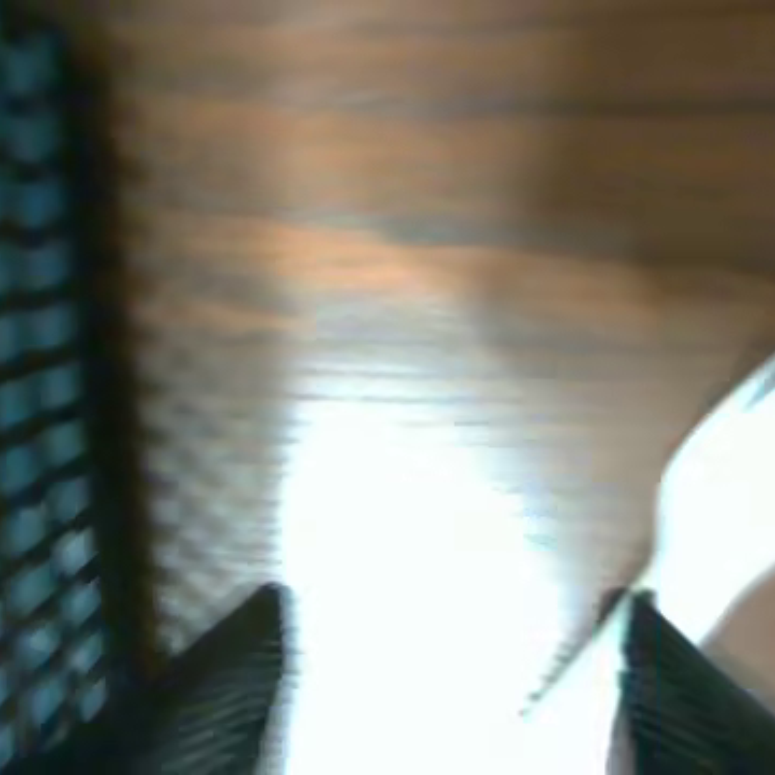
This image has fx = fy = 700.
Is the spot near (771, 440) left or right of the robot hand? right
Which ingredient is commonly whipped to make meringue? Egg whites
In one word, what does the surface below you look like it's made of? Wood
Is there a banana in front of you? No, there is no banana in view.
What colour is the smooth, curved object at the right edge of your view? White
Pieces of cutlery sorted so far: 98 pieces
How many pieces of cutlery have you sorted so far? You have sorted 98 pieces of cutlery so far.
